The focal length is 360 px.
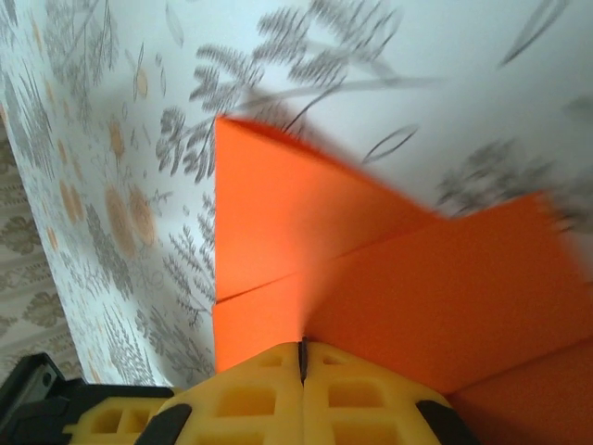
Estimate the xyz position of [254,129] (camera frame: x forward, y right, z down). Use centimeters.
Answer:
(8.5, -1.1, -2.2)

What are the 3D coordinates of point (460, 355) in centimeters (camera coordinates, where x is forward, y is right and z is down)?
(6.1, 2.7, 2.3)

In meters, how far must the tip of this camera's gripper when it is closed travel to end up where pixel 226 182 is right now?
0.051

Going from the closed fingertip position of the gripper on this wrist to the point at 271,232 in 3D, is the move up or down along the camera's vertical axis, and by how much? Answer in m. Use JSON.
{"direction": "up", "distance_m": 0.033}

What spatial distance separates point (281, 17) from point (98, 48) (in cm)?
12.2

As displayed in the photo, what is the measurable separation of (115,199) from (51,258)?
1.431 feet

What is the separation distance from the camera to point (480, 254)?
5.4cm

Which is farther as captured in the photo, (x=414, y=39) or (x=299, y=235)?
(x=299, y=235)

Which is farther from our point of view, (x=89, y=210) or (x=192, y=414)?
(x=89, y=210)

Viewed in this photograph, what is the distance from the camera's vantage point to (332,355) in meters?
0.081

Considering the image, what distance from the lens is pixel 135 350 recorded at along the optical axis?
0.845 ft

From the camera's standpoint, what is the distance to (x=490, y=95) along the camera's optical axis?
4.8 cm

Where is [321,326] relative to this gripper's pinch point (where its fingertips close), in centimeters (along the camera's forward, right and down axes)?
(-0.7, 0.4, -1.1)

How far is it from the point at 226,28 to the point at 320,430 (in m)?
0.087

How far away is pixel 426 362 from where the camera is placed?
0.218 ft

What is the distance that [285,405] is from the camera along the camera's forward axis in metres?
0.062

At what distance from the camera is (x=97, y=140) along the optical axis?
0.192 m

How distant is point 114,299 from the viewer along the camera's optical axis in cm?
26.8

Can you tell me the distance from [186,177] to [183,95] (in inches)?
1.06

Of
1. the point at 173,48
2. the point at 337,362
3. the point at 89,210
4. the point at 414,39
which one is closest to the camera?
the point at 414,39

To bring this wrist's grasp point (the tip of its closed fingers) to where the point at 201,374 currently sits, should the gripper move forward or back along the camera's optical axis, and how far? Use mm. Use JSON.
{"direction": "forward", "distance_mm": 70}

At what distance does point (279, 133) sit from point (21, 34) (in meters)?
0.303

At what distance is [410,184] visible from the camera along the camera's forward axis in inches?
2.37

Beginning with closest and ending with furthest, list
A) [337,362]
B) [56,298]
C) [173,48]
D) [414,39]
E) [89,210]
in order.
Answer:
[414,39]
[337,362]
[173,48]
[89,210]
[56,298]

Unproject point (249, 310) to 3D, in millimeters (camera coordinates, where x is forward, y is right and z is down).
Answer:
(109, -15, 26)

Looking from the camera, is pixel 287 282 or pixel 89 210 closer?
pixel 287 282

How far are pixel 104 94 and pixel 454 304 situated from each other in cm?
17.2
